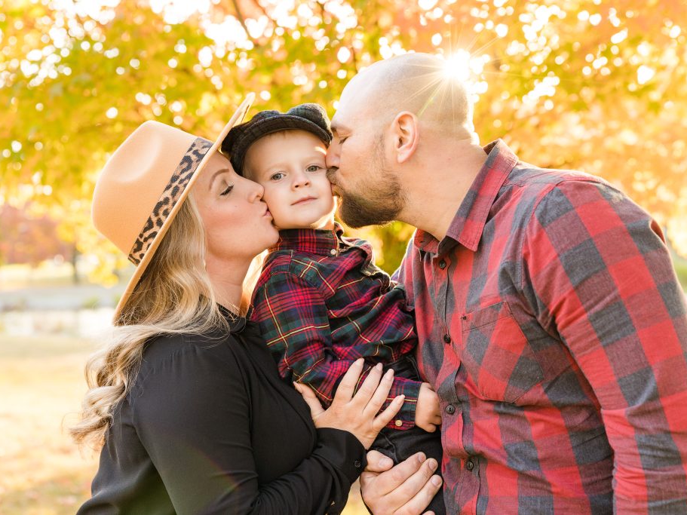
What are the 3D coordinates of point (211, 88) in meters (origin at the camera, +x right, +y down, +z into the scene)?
(-0.96, -1.23, 4.83)

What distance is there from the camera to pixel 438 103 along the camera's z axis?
7.54 ft

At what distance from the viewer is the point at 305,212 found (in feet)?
8.80

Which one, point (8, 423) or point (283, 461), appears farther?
point (8, 423)

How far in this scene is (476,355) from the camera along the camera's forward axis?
82.1 inches

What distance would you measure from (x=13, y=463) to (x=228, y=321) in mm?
6054

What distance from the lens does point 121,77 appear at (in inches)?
178

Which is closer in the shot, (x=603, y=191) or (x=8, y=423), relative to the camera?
(x=603, y=191)

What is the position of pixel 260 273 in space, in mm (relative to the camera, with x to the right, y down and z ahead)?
(-353, 67, 2812)

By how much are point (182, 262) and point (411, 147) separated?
94cm

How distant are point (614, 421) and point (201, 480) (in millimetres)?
1216

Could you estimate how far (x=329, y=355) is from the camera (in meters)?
2.49

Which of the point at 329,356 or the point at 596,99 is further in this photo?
the point at 596,99

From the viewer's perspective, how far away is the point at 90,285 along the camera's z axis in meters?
39.3

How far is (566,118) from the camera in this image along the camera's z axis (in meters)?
5.17

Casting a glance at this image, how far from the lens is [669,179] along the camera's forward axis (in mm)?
5031

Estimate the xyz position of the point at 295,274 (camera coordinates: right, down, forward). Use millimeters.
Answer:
(-186, 65, 2593)

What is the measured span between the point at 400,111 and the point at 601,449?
49.5 inches

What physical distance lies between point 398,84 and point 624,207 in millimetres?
902

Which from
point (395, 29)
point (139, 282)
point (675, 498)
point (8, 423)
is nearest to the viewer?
point (675, 498)

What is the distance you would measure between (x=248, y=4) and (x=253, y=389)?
3.51 meters

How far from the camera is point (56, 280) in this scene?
1692 inches

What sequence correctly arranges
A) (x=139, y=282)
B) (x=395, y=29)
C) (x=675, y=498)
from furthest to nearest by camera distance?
1. (x=395, y=29)
2. (x=139, y=282)
3. (x=675, y=498)
